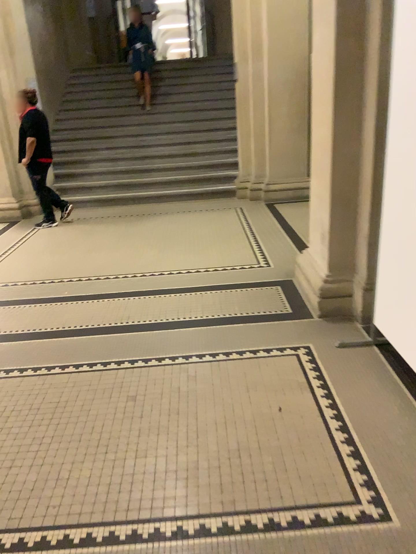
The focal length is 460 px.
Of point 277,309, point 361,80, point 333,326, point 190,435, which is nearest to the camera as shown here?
point 190,435

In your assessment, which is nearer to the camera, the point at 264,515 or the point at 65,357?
the point at 264,515

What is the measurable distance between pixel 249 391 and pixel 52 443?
37.7 inches

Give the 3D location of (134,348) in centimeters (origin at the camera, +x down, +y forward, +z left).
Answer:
(47, 279, 44)

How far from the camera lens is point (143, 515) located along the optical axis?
1.69 meters

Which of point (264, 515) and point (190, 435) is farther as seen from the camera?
point (190, 435)

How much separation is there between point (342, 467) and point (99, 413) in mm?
1139

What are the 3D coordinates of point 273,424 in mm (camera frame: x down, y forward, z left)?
(693, 2088, -298)

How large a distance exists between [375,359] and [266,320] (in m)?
0.76

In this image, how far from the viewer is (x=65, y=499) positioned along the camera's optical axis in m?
1.77

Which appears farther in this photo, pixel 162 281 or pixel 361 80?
pixel 162 281

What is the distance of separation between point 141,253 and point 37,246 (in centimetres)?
119

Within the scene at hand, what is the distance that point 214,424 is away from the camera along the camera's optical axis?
212cm

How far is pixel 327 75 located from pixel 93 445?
236 cm

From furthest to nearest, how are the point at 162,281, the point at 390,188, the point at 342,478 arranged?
the point at 162,281
the point at 390,188
the point at 342,478

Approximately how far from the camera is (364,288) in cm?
287

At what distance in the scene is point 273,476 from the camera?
1.80 m

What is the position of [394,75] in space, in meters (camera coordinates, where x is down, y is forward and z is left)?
(-0.88, 2.07, -0.84)

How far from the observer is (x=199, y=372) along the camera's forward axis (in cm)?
254

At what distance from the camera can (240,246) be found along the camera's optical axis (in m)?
4.57

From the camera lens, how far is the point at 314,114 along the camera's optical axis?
2865mm

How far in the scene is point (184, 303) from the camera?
3.38 m

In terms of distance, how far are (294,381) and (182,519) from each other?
973mm
